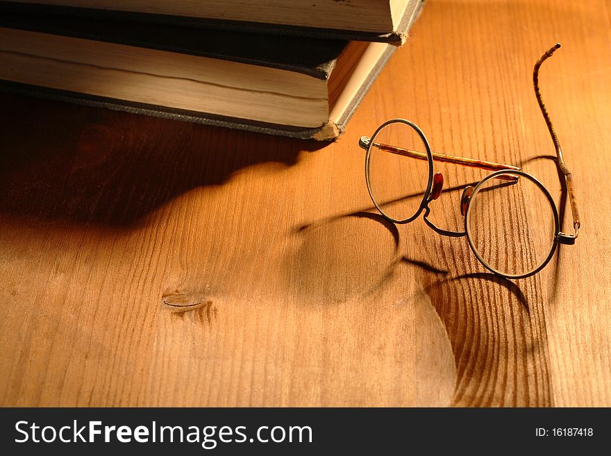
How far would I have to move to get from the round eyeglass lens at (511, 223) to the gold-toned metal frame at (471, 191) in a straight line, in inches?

About 0.8 in.

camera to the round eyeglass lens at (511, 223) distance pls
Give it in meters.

About 0.438 m.

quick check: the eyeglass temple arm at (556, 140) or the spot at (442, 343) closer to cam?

The spot at (442, 343) is in front.

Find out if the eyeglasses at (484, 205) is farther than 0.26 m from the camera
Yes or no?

yes

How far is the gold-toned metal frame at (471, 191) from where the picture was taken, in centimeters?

I'd say 43.7 cm.

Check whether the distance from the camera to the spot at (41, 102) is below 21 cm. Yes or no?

no

